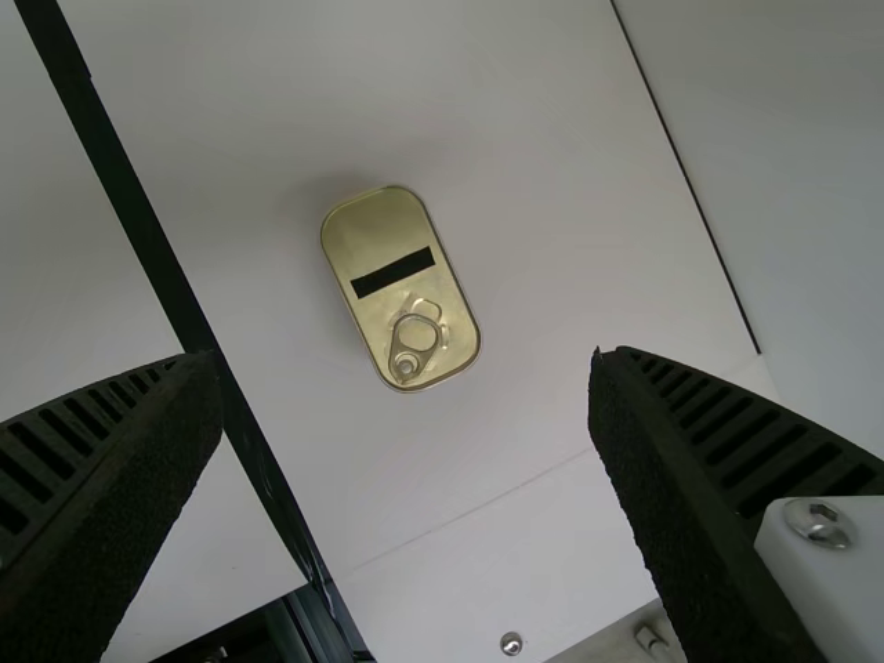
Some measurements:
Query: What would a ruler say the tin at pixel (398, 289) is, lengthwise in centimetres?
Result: 10.0 cm
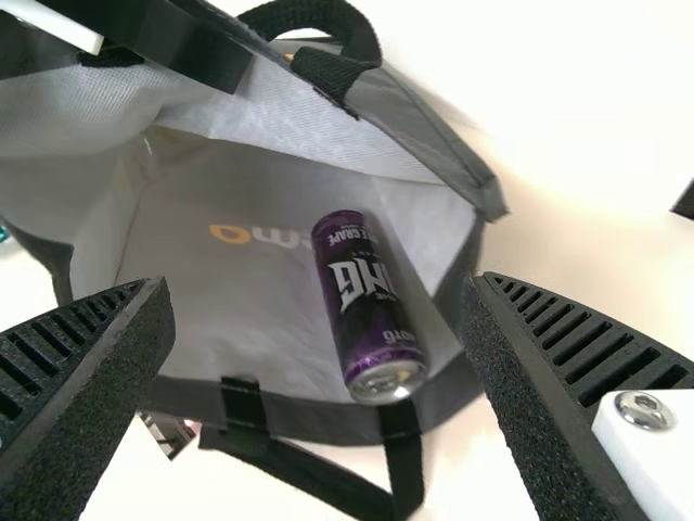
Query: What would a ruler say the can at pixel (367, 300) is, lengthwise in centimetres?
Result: 16.0 cm
